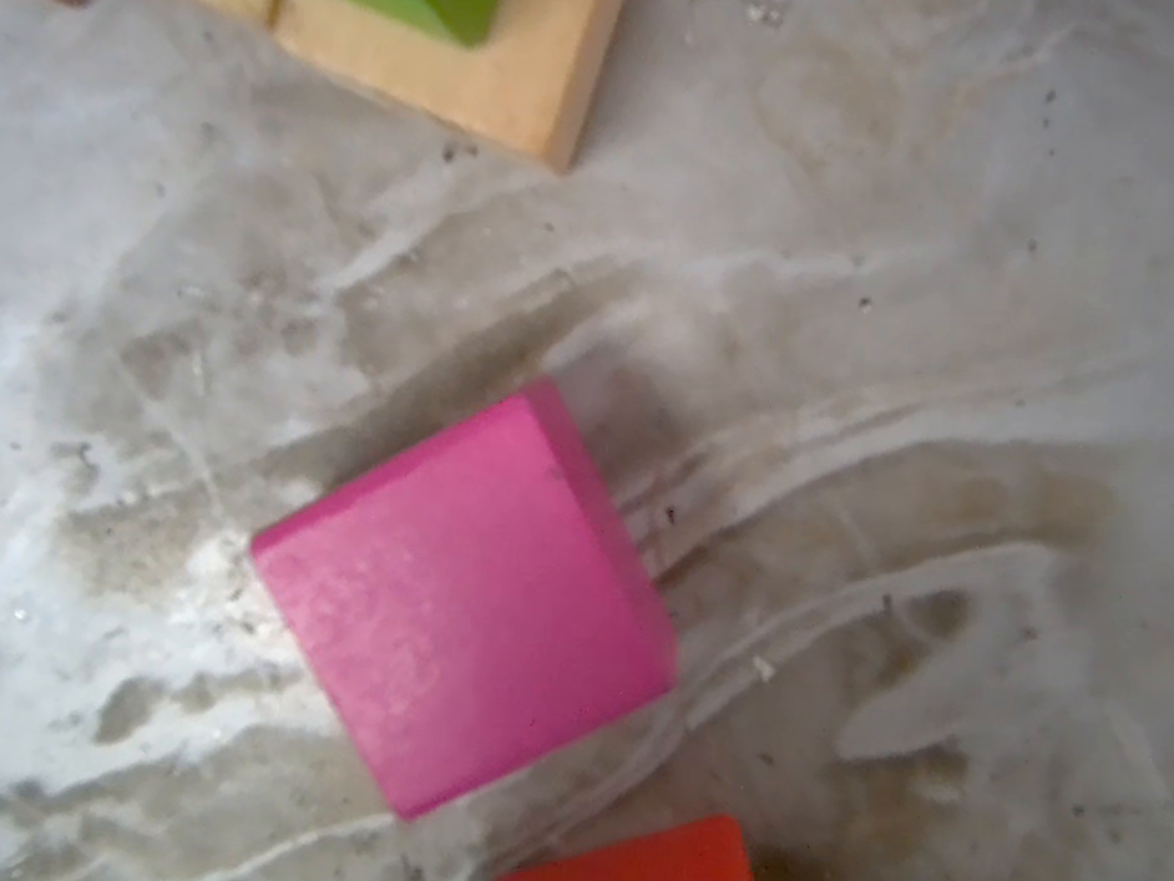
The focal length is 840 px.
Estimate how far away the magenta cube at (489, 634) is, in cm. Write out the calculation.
Real size ≈ 2.9 cm
Opposite edges: (396, 458), (550, 750)
Apparent size = √((550 - 396)² + (750 - 458)²) = 330 px
Depth = focal length × real size / apparent size = 840 × 2.9 / 330 = 7.4 cm
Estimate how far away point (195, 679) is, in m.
0.095
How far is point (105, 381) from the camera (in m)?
0.090
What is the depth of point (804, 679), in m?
0.093
